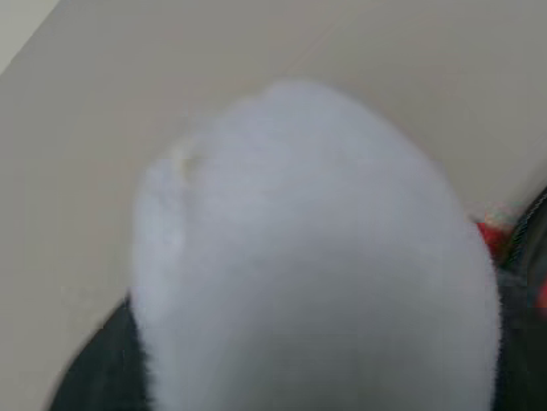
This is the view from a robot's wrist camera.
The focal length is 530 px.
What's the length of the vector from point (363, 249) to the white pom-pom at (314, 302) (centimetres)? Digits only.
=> 0.8
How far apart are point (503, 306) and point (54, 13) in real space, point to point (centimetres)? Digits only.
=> 36.4
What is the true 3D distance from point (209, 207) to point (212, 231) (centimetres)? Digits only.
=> 0.3
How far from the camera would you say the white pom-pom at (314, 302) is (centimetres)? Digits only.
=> 5.9
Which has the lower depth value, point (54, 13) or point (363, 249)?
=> point (363, 249)
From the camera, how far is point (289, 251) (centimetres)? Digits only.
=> 6.0
